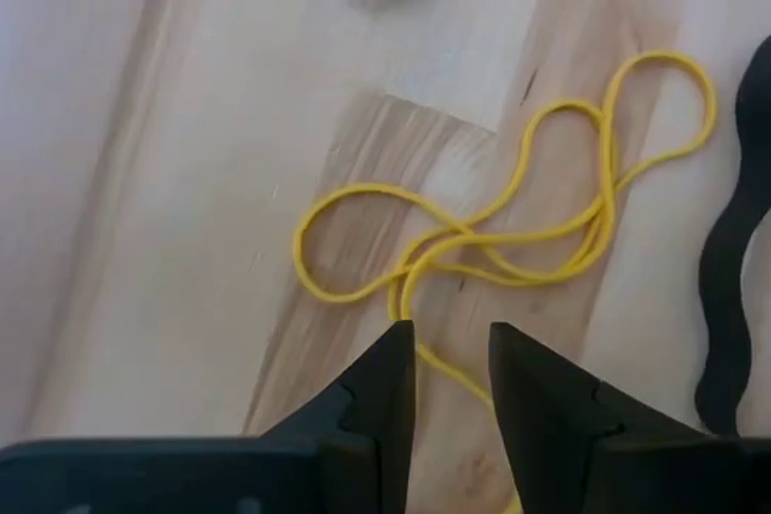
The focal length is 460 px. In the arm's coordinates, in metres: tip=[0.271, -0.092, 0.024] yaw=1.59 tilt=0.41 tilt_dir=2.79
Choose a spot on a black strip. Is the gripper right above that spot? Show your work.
Black strip: at (758, 102)
Going straight down, the gripper lands at: (437, 331)
Gap right in the image ≈ 0.095 m
Gap up in the image ≈ 0.067 m
Image right, in the arm's axes = (cos(yaw), sin(yaw)) = (cos(1.59), sin(1.59)) = (-0.019, 1.000)
Image up, in the arm's axes = (-sin(yaw), cos(yaw)) = (-1.000, -0.019)
Move = gap right * image right + gap up * image up = 0.095 * (-0.019, 1.000) + 0.067 * (-1.000, -0.019) = (-0.069, 0.094) m
New position = tip + move = (0.271, -0.092) + (-0.069, 0.094) = (0.202, 0.002) m
Distance to move = sqrt((-0.069)^2 + 0.094^2) = 0.117 m
Lined up (within 0.02 m)? 0.117 >= 0.02, so no
